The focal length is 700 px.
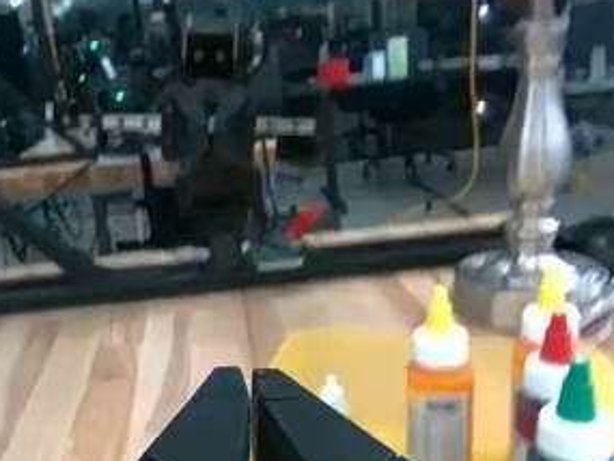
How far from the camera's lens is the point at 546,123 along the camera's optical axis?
61.0cm

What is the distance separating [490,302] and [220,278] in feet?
0.917

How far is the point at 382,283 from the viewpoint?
75.1cm

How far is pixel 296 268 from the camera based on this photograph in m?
0.765

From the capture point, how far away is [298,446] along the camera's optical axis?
0.262 feet

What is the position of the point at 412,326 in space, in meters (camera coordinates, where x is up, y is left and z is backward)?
(-0.086, -0.090, -0.638)

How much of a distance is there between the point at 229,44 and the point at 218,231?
0.765 feet

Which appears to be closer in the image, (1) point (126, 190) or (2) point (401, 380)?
(2) point (401, 380)

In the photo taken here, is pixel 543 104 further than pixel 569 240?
No

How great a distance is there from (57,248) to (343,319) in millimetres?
308

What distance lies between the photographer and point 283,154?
611 mm

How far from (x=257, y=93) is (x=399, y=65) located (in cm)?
397.2

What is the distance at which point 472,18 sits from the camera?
4629 mm

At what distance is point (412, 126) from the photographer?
15.625 ft

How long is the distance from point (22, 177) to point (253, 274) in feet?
3.728

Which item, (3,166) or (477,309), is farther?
(3,166)

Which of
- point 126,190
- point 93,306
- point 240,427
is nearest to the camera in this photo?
point 240,427

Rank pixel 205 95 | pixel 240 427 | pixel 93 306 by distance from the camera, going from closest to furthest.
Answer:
pixel 240 427 < pixel 205 95 < pixel 93 306

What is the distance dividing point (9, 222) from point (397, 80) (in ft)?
12.864

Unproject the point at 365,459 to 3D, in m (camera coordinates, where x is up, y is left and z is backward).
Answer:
(-0.025, -0.006, -0.076)

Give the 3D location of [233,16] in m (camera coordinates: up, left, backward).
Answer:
(0.177, 0.063, -0.593)

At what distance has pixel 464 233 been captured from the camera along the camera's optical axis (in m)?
0.843

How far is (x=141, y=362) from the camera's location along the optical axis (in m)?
0.587
